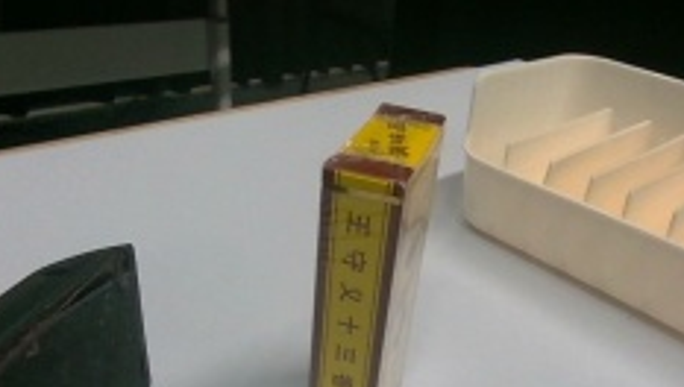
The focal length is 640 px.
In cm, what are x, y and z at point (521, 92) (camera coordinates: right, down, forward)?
(11.7, -6.6, 41.3)

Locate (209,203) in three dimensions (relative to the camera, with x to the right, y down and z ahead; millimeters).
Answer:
(-83, 7, 412)

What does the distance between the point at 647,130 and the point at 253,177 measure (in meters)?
0.269

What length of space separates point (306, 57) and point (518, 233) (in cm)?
237.7

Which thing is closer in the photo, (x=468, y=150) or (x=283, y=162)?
(x=468, y=150)

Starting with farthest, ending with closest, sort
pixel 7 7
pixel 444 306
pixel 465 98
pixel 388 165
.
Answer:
pixel 7 7
pixel 465 98
pixel 444 306
pixel 388 165

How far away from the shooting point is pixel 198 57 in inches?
80.23

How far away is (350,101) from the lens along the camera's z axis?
0.619 metres

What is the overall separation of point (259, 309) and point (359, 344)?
12.8 centimetres

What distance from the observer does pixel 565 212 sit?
33.1 centimetres

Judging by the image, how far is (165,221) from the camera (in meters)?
0.388

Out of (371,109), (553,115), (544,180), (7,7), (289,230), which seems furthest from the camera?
(7,7)

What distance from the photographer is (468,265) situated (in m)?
0.362

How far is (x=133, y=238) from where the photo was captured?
0.368 meters

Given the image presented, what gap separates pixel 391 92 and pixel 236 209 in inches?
11.45

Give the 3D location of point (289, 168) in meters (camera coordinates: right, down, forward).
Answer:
(-0.037, -0.017, 0.467)

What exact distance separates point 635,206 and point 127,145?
352 mm

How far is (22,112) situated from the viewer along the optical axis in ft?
7.290

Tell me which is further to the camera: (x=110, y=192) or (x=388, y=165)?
(x=110, y=192)

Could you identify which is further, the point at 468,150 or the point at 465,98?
the point at 465,98

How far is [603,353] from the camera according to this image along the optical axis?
295 mm

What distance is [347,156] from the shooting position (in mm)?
182

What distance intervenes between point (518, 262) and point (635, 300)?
2.83 inches
